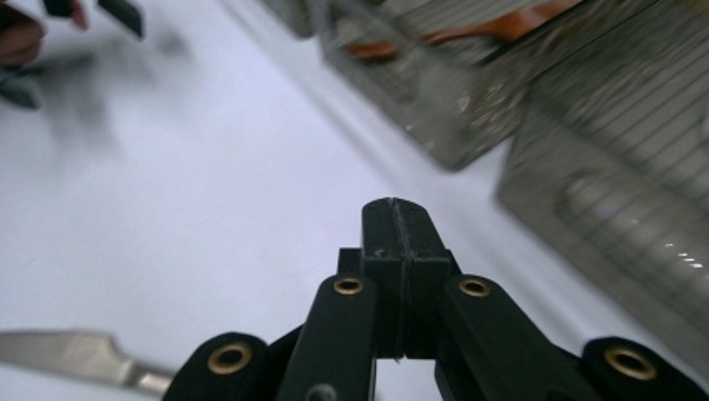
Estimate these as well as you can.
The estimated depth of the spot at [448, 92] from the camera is 168 mm.
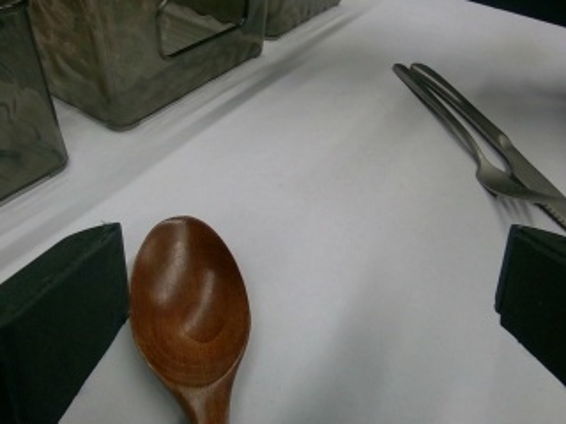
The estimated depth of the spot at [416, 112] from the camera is 279 mm.
